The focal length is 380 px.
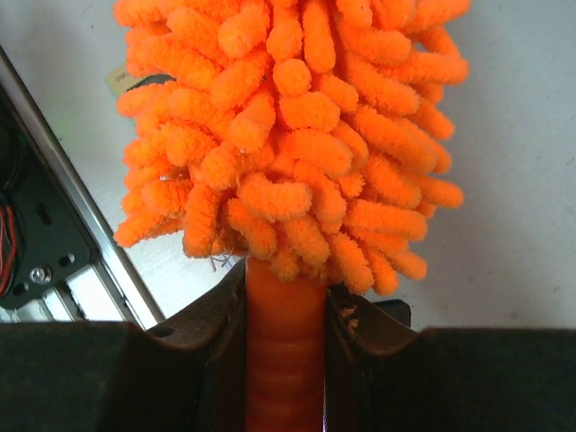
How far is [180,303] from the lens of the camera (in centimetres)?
25.7

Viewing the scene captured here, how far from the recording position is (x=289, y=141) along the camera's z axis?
9.0 cm

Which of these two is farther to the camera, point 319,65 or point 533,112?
point 533,112

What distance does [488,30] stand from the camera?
0.276 metres

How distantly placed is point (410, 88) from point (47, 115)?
0.895ft

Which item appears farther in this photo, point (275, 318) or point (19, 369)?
point (275, 318)

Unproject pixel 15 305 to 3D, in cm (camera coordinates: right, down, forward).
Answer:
(-18.1, 6.0, 24.8)

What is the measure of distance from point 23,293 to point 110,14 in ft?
0.679

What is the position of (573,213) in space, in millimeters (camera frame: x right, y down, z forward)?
(204, -2, 263)

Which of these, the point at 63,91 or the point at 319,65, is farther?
the point at 63,91

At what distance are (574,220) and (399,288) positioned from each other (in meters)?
0.135

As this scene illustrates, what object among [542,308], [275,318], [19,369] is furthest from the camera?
[542,308]

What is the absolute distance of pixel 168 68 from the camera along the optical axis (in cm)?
8.8

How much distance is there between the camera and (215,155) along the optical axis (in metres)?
0.081

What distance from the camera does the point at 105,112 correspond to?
27.0 centimetres

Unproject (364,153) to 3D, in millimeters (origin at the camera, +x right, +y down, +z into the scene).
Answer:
(18, -15, 89)

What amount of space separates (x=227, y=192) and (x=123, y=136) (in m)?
0.208

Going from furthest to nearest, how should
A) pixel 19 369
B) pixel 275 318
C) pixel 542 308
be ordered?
pixel 542 308, pixel 275 318, pixel 19 369

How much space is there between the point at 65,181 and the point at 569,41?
1.242 feet

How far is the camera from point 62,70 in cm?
27.3

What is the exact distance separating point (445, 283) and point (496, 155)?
99 millimetres

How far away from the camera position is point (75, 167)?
266 mm

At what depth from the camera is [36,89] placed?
0.891 ft
